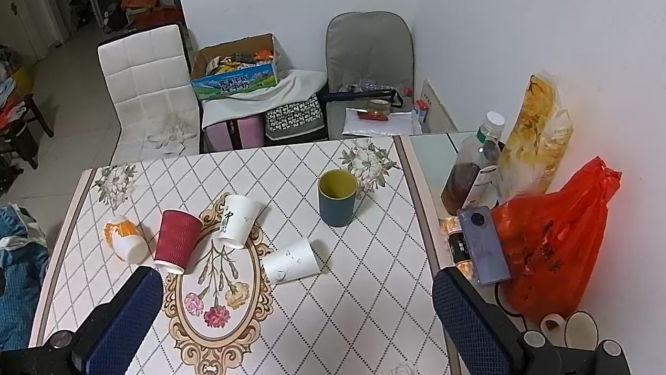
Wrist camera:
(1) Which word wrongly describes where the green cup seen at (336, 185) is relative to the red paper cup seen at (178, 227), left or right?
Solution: left
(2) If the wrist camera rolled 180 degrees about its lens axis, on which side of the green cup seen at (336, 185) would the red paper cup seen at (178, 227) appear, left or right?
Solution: right
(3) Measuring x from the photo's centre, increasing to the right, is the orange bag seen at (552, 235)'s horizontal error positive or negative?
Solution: positive
